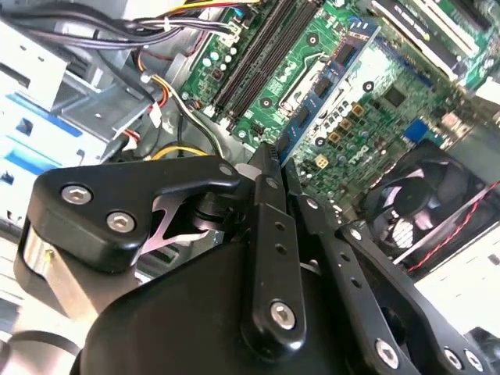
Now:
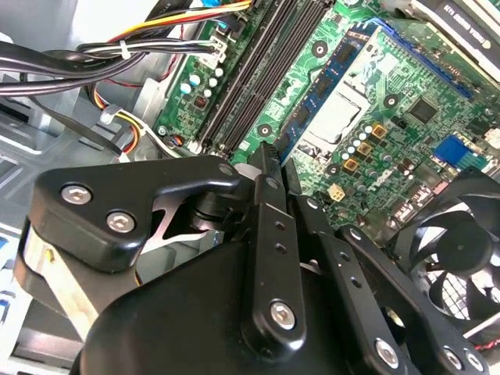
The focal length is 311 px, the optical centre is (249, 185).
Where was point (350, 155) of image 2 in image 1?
[334, 129]
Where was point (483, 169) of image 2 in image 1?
[440, 146]
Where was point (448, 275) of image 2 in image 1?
[400, 219]
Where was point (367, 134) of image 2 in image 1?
[348, 112]
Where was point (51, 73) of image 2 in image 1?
[116, 34]
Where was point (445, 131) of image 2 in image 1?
[413, 115]
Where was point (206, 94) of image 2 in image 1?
[222, 68]
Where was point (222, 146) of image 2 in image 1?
[231, 112]
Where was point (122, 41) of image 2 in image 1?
[166, 17]
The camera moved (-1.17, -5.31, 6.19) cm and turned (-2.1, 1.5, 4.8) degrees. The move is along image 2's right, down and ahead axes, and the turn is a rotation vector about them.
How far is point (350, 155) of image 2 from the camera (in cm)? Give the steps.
In image 1: (334, 129)
Lens distortion: small
Without the rotation = (334, 129) rotated by (2.1, -1.5, -4.8) degrees = (320, 111)
Disparity in y = 111 − 155 = -44 px
Pixels from centre = 111 − 185 = -74 px
Depth = (focal length × move down − pixels from centre × move ahead) ÷ disparity = (311 × (-5.31) − (-74) × 6.19) ÷ (-44) = (-1651.41 − (-458.06)) ÷ (-44) = -1193.35 ÷ (-44) = 27.1 cm
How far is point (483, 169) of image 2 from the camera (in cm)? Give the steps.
In image 1: (440, 146)
Lens distortion: small
Without the rotation = (440, 146) rotated by (2.1, -1.5, -4.8) degrees = (426, 120)
Disparity in x = 426 − 483 = -57 px
Pixels from centre = 426 − 249 = 177 px
Depth = (focal length × move right − pixels from centre × move ahead) ÷ disparity = (311 × (-1.17) − 177 × 6.19) ÷ (-57) = (-363.87 − 1095.63) ÷ (-57) = -1459.5 ÷ (-57) = 25.6 cm
